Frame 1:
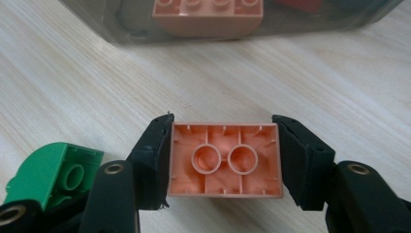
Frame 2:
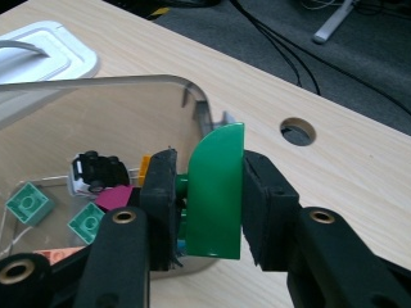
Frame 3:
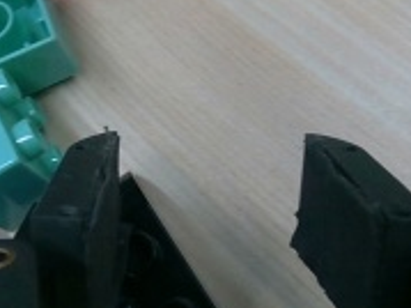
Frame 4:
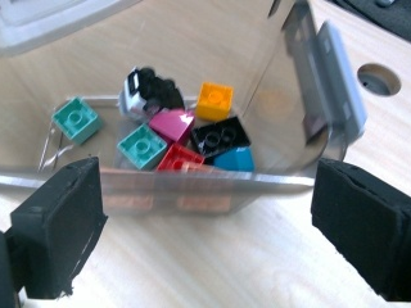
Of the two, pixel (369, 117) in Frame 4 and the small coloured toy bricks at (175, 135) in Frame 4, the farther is pixel (369, 117) in Frame 4.
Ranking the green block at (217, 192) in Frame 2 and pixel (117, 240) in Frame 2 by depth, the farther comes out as the green block at (217, 192) in Frame 2.
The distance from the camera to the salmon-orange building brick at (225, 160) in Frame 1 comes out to 8.4 centimeters.
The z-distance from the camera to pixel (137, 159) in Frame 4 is 24.7 centimeters.
